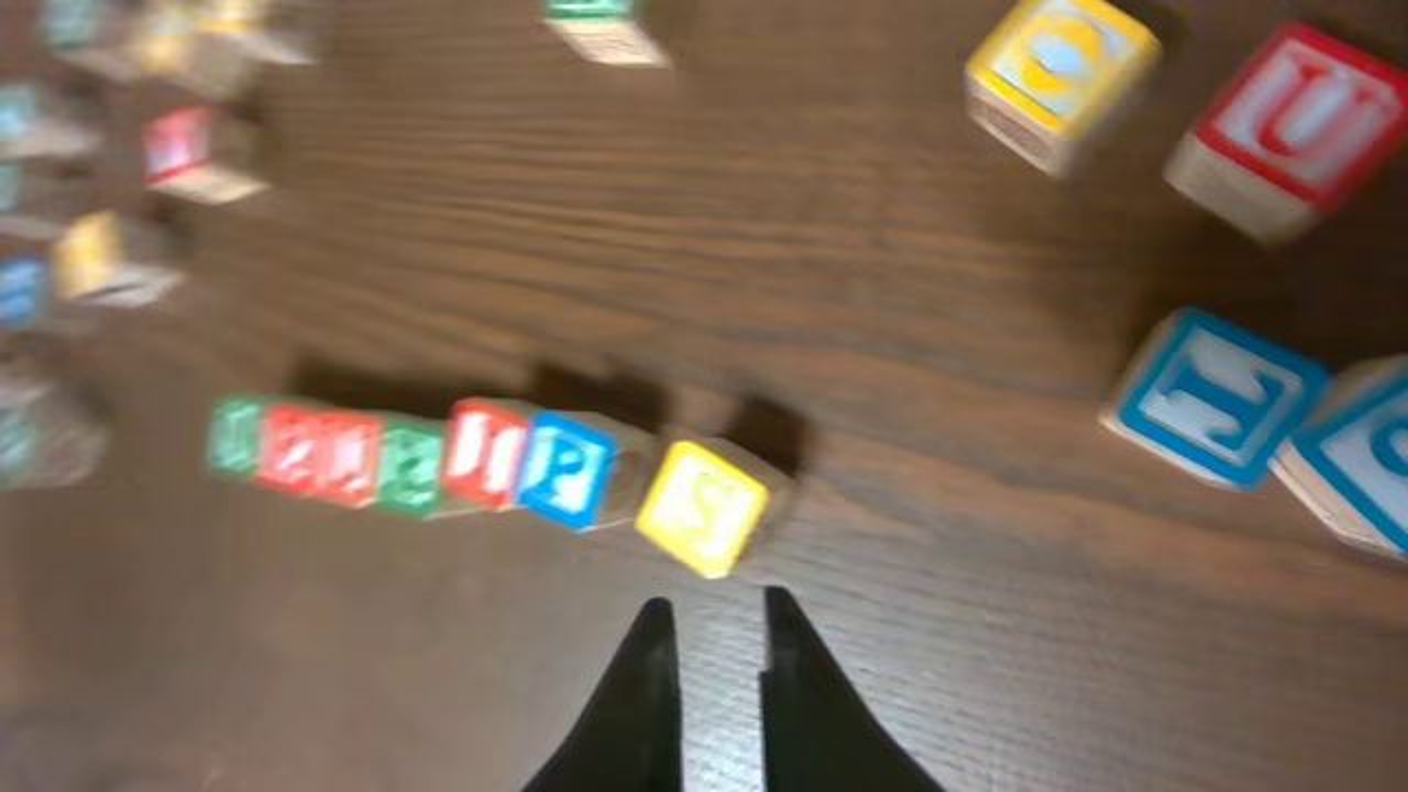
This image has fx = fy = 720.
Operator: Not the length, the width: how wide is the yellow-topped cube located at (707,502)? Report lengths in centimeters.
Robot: 3.1 centimeters
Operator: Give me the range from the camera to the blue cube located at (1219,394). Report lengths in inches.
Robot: 6.1 inches
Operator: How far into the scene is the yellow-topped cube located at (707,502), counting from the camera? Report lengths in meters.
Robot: 0.201 meters
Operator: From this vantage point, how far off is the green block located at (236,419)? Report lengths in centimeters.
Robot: 28.2 centimeters
